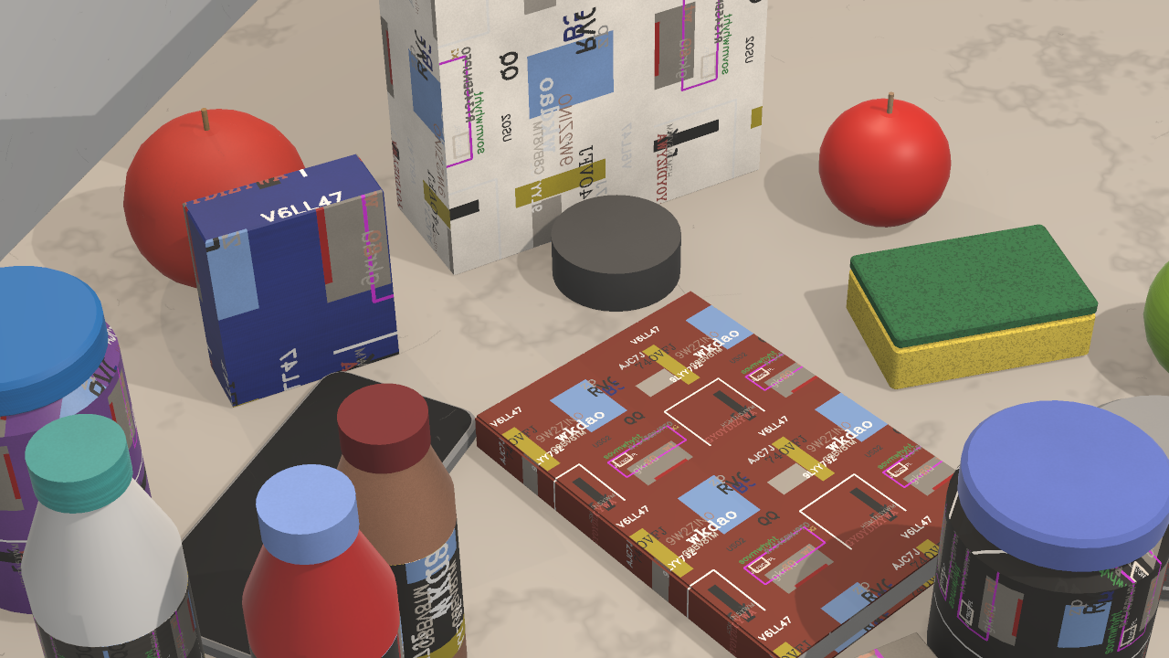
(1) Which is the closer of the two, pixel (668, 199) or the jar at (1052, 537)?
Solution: the jar at (1052, 537)
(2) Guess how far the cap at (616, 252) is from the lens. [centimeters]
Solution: 89.1 centimeters
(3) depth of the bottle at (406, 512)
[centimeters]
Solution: 66.9 centimeters
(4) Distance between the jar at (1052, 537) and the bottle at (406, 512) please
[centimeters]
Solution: 21.0 centimeters
